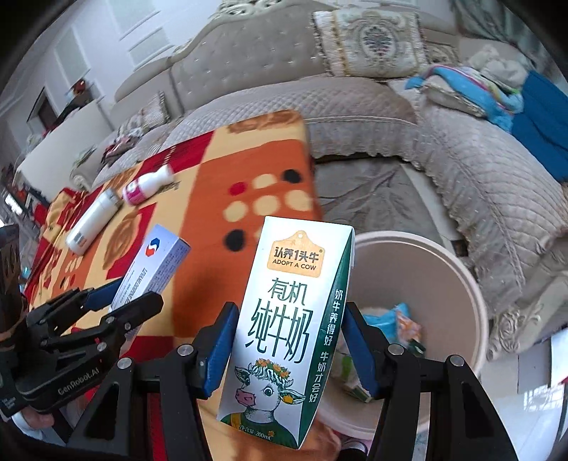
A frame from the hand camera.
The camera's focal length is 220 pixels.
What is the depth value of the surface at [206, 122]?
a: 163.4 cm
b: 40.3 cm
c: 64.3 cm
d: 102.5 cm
d
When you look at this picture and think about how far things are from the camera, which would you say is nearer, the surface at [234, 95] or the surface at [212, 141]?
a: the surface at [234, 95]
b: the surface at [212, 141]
b
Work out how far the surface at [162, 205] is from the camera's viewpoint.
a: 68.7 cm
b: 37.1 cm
b
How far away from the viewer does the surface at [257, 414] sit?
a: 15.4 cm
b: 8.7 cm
b
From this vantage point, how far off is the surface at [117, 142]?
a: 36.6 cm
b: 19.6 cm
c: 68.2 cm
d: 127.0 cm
d
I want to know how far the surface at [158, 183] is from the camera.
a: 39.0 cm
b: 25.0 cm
a
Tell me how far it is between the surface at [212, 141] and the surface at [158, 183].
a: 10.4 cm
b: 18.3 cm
b
